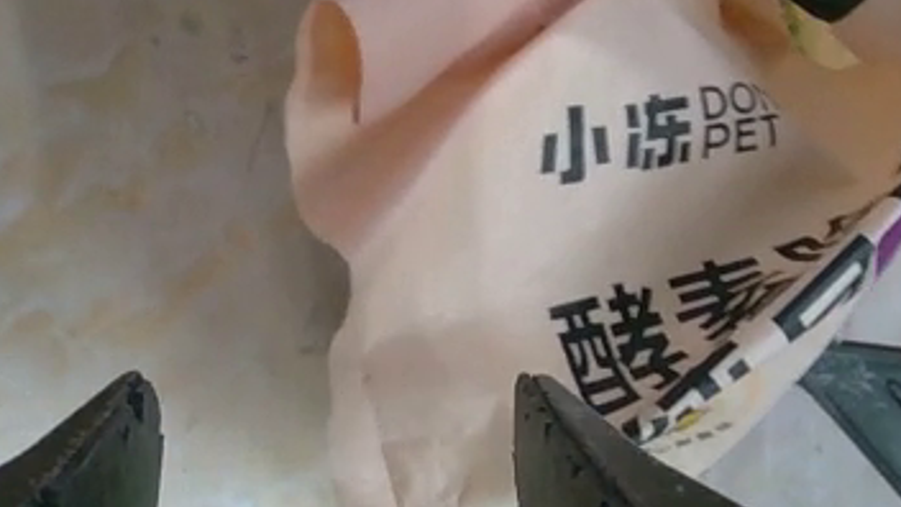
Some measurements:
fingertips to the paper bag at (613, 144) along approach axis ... 5.2 cm
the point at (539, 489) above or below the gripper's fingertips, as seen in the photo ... Below
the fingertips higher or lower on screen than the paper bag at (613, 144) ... Lower
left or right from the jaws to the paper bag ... Right
